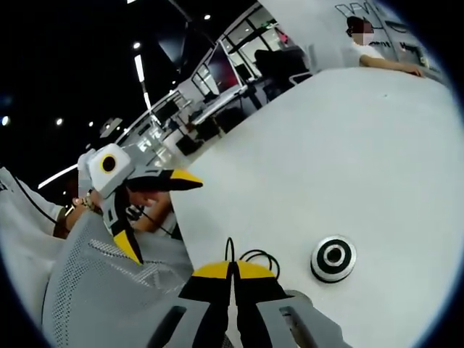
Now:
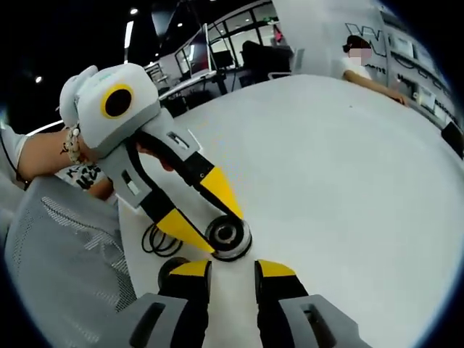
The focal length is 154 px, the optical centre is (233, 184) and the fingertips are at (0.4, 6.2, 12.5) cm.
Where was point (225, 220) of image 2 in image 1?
[333, 243]
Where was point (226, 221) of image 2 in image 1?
[334, 243]
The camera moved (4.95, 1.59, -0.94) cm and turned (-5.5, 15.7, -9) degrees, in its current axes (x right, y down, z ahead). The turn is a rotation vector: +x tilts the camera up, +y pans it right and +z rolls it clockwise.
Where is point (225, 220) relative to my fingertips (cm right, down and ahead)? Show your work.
Match in image 1: (333, 243)
Lens distortion: too large to triangulate
Depth ≈ 13.7 cm
Right of the camera = (x - centre x) × depth / focal length = (225 - 233) × 13.7 / 154 = -0.7 cm
Down from the camera = (y - centre y) × depth / focal length = (220 - 184) × 13.7 / 154 = 3.2 cm
From the fingertips = (right, down, depth) - fingertips = (-0.7, 3.2, 13.7) - (0.4, 6.2, 12.5) = (-1.1, -3.0, 1.2) cm
Is that point where the fingertips would close? no
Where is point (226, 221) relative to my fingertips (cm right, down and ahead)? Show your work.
Match in image 1: (334, 243)
Lens distortion: too large to triangulate
Depth ≈ 13.6 cm
Right of the camera = (x - centre x) × depth / focal length = (226 - 233) × 13.6 / 154 = -0.6 cm
Down from the camera = (y - centre y) × depth / focal length = (221 - 184) × 13.6 / 154 = 3.3 cm
From the fingertips = (right, down, depth) - fingertips = (-0.6, 3.3, 13.6) - (0.4, 6.2, 12.5) = (-1.0, -2.9, 1.1) cm
Is that point where the fingertips would close? no
